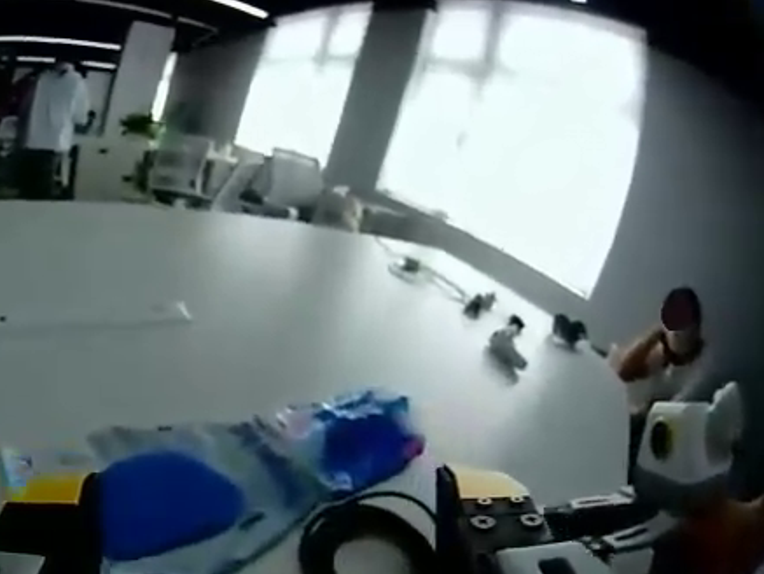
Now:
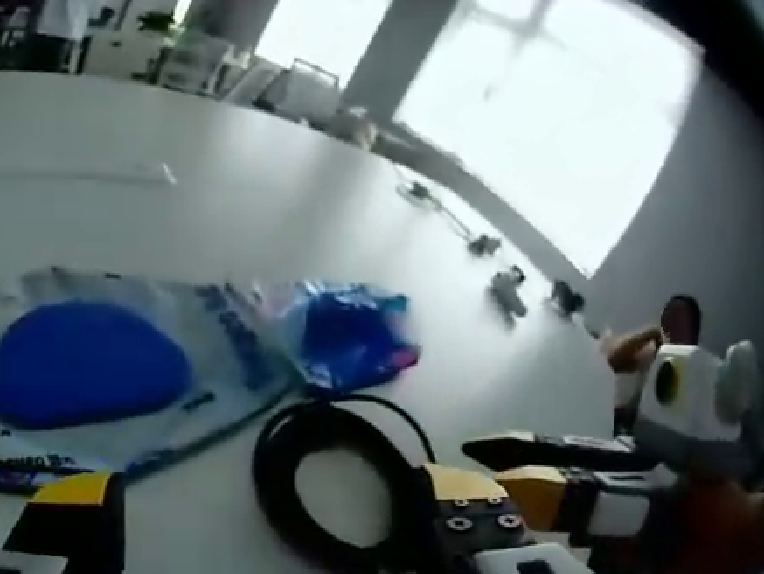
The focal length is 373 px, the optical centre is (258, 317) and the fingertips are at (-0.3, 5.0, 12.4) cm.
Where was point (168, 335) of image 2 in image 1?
[218, 469]
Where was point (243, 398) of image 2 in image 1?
[286, 511]
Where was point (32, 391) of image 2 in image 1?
[123, 530]
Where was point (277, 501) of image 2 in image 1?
out of view
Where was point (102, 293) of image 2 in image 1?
[158, 443]
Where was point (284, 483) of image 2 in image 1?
[325, 567]
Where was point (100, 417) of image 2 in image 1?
[179, 543]
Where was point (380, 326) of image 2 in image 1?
[388, 425]
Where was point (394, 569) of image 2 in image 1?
out of view
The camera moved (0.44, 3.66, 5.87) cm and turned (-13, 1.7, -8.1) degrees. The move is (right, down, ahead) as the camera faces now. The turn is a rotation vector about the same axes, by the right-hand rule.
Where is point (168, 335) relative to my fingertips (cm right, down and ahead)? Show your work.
In image 1: (218, 469)
Lens distortion: too large to triangulate
Depth by eye ≈ 21.8 cm
Right of the camera = (x - centre x) * depth / focal length = (168 - 258) * 21.8 / 373 = -5.3 cm
Down from the camera = (y - centre y) * depth / focal length = (335 - 317) * 21.8 / 373 = 1.1 cm
Offset = (right, down, depth) - fingertips = (-5.3, 1.1, 21.8) - (-0.3, 5.0, 12.4) = (-5.0, -3.9, 9.4) cm
Is that point where the fingertips would close? no
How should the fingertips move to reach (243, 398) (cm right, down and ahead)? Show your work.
In image 1: (286, 511)
Lens distortion: too large to triangulate
Depth by eye ≈ 20.1 cm
Right of the camera = (x - centre x) * depth / focal length = (243 - 258) * 20.1 / 373 = -0.8 cm
Down from the camera = (y - centre y) * depth / focal length = (398 - 317) * 20.1 / 373 = 4.4 cm
Offset = (right, down, depth) - fingertips = (-0.8, 4.4, 20.1) - (-0.3, 5.0, 12.4) = (-0.5, -0.6, 7.7) cm
Is that point where the fingertips would close? no
